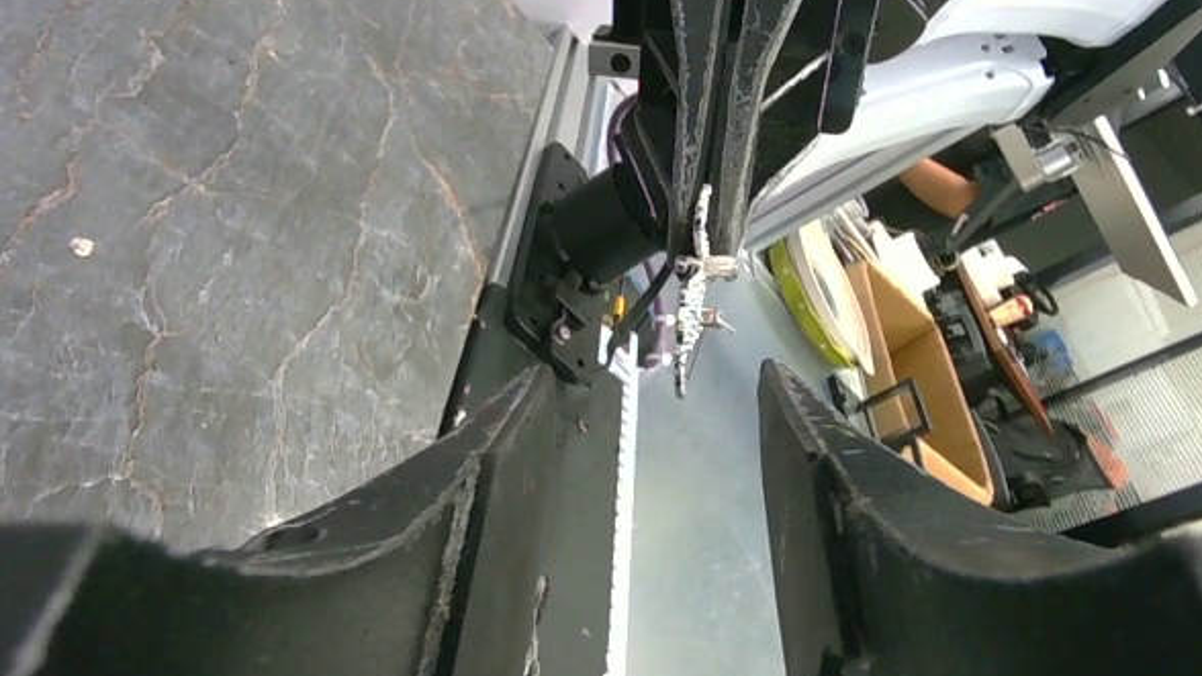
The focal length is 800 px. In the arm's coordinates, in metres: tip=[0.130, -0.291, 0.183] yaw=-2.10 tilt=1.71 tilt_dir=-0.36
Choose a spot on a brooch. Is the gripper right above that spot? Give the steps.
Brooch: at (694, 293)
Spot straight below the gripper: (147, 674)
Error right in the picture ≈ -0.006 m (as if seen from straight overhead; perspective puts the point's pixel right of the landing spot)
Error up in the picture ≈ 0.012 m
Picture right, in the arm's axes = (cos(yaw), sin(yaw)) = (cos(-2.10), sin(-2.10)) = (-0.505, -0.863)
Picture up, in the arm's axes = (-sin(yaw), cos(yaw)) = (0.863, -0.505)
Move = error right · picture right + error up · picture up = -0.006 · (-0.505, -0.863) + 0.012 · (0.863, -0.505) = (0.013, -0.001) m
New position = tip + move = (0.130, -0.291) + (0.013, -0.001) = (0.143, -0.292) m
Distance to move = √(0.013² + (-0.001)²) = 0.013 m
Lined up (within 0.02 m)? 0.013 < 0.02, so yes
